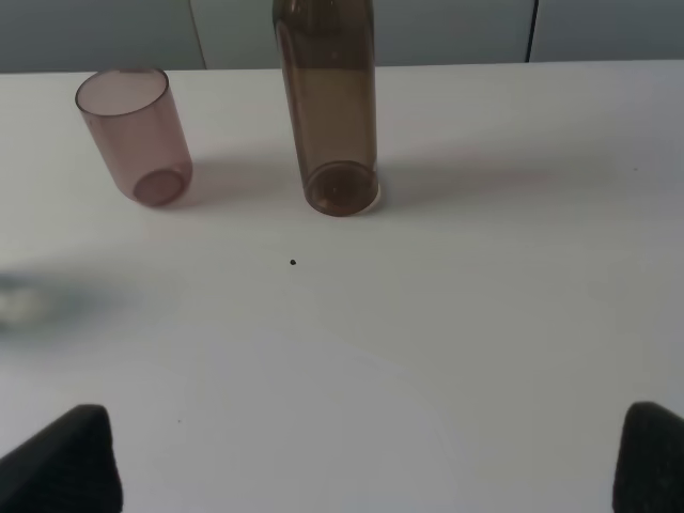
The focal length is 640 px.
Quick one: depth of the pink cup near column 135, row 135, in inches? Along the camera's viewing axis, the pink cup near column 135, row 135 is 18.0in out.
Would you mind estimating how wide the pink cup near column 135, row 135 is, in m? The pink cup near column 135, row 135 measures 0.061m across.
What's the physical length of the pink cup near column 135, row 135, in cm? Measured along its longest side, the pink cup near column 135, row 135 is about 10.4cm.
